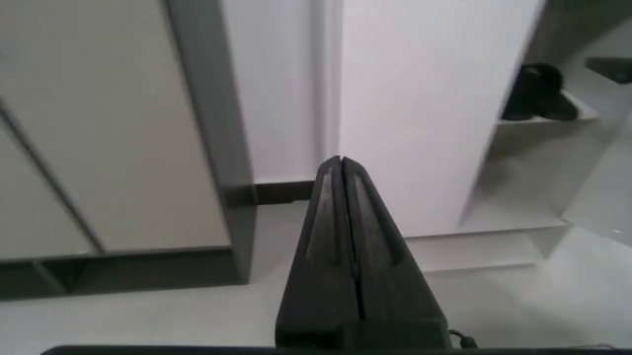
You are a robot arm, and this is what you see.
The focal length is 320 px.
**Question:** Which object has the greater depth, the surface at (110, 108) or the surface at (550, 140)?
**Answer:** the surface at (550, 140)

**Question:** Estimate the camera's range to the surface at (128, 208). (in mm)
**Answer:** 559 mm

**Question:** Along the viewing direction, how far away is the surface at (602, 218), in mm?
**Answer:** 605 mm

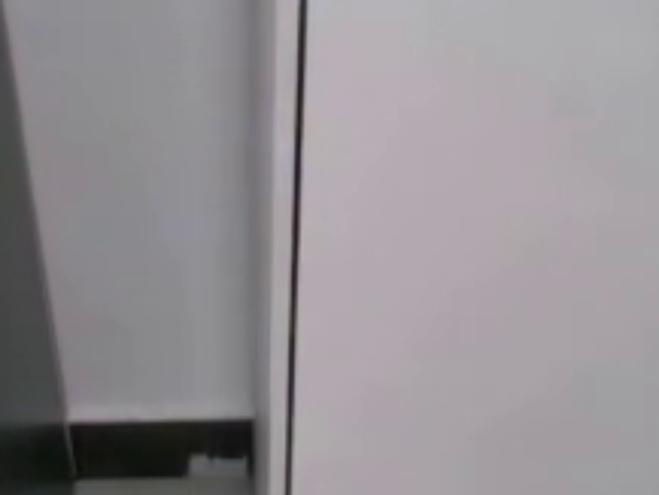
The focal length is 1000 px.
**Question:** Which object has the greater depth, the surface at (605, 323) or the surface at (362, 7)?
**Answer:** the surface at (605, 323)

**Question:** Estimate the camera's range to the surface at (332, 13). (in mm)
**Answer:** 421 mm

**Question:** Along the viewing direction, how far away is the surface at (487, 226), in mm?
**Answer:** 494 mm

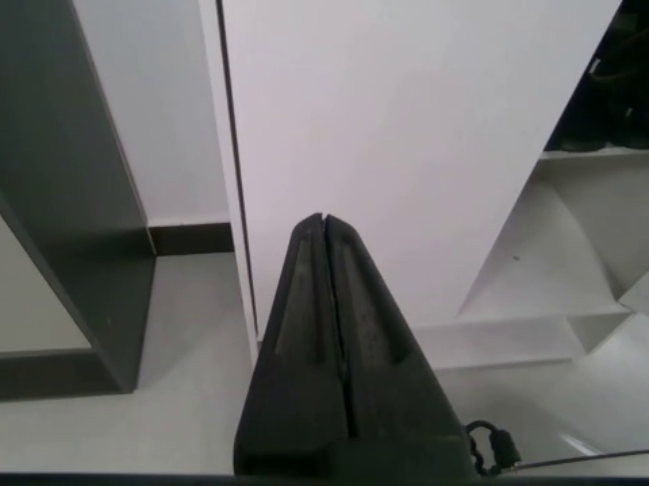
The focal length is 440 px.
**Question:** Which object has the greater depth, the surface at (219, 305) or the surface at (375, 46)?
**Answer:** the surface at (219, 305)

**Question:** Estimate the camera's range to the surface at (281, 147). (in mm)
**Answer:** 337 mm

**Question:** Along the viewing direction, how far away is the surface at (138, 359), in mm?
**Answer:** 651 mm

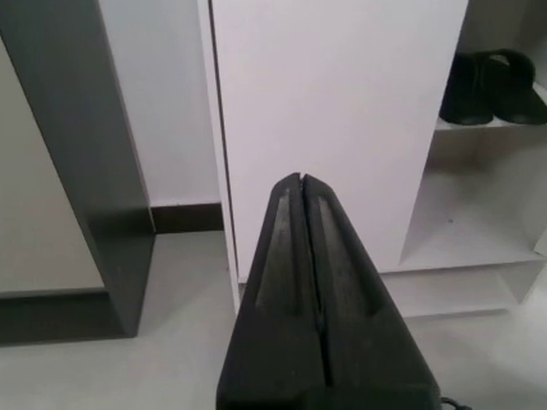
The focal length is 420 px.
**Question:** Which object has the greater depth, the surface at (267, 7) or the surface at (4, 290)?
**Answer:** the surface at (4, 290)

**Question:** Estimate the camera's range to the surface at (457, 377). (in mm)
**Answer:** 668 mm

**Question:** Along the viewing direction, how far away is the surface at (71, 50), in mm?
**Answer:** 525 mm

